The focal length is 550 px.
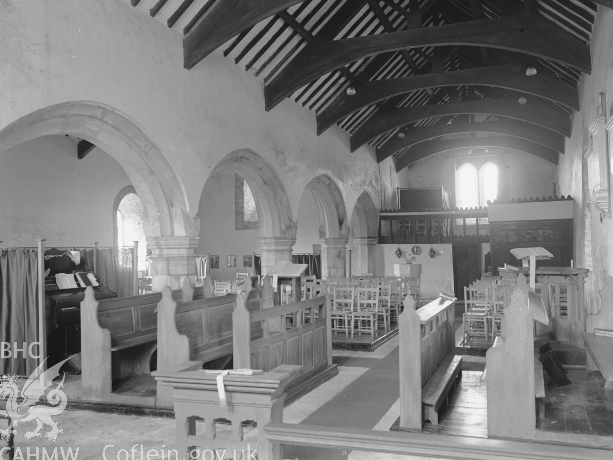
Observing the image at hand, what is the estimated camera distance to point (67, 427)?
4658 mm

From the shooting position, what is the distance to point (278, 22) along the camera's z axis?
9088 millimetres

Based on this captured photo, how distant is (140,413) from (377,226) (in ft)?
40.6

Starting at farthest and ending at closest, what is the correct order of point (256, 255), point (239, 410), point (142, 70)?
point (256, 255)
point (142, 70)
point (239, 410)

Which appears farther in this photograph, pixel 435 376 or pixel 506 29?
pixel 506 29

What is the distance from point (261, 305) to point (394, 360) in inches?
82.9

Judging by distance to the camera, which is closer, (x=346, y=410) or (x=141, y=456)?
(x=141, y=456)

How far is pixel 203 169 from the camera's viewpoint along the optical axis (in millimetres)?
8343

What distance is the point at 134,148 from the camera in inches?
292

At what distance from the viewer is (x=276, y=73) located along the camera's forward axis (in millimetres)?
10429

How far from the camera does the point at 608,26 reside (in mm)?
6265

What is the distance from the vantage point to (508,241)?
13065 millimetres

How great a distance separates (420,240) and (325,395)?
11.4 metres

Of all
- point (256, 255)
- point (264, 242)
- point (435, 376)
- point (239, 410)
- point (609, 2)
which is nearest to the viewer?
point (239, 410)

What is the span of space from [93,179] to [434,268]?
9.61 m

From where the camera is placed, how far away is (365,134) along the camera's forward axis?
14560mm

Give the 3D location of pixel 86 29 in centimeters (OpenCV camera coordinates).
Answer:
(-253, -231, 632)

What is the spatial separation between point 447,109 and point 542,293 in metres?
7.47

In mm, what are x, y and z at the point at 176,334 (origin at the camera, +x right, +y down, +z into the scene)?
(-1187, 956, 4990)

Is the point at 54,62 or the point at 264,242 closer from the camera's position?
the point at 54,62

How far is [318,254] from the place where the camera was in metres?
16.4

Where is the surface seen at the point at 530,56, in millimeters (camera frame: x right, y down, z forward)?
(4082, -3165, 10050)

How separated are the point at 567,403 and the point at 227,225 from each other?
14485mm
